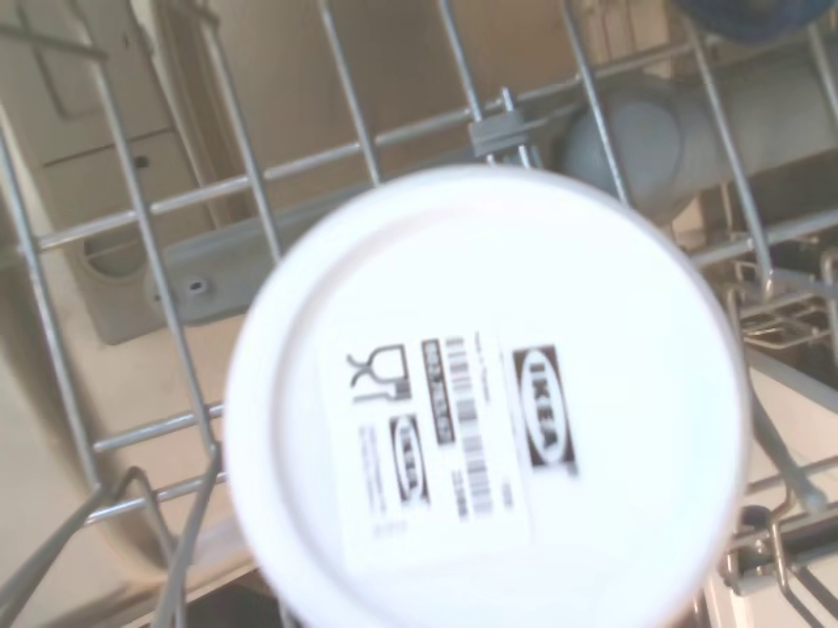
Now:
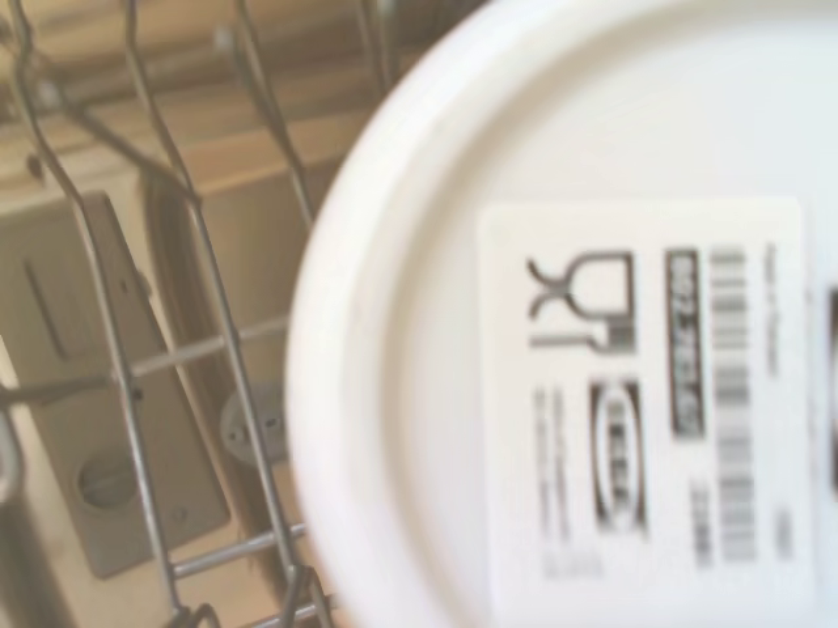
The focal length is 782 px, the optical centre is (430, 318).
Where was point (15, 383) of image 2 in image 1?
[10, 141]
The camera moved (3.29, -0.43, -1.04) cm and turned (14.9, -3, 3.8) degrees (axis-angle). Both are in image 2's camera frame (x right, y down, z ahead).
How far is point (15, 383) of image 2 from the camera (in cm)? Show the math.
Match in image 1: (10, 141)
Lens distortion: small
Corrected for the turn = (10, 141) rotated by (-14.9, 3, -3.8) degrees = (65, 375)
Disparity in x = 65 - 15 = 50 px
Pixels from centre = 65 - 430 = -365 px
Depth = (focal length · move right - pixels from centre · move ahead) / disparity = (782 · 3.29 - (-365) · (-1.04)) / 50 = (2572.78 - 379.6) / 50 = 2193.18 / 50 = 43.9 cm
